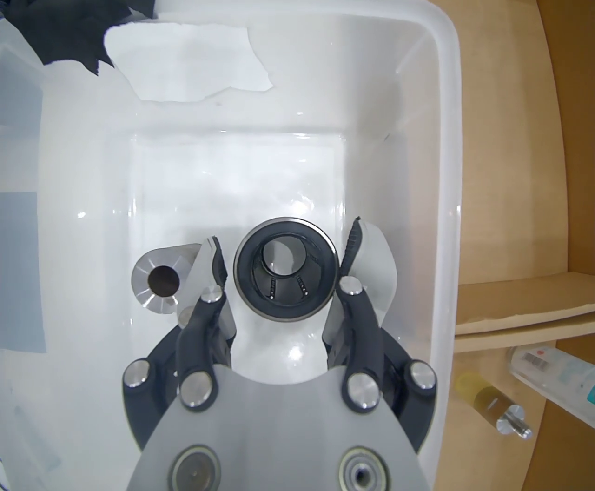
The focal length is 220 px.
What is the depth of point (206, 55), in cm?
9.9
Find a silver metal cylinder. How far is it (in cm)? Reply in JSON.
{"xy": [161, 280], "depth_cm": 13.0}
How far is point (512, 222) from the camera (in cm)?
18.0
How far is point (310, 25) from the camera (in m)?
0.084
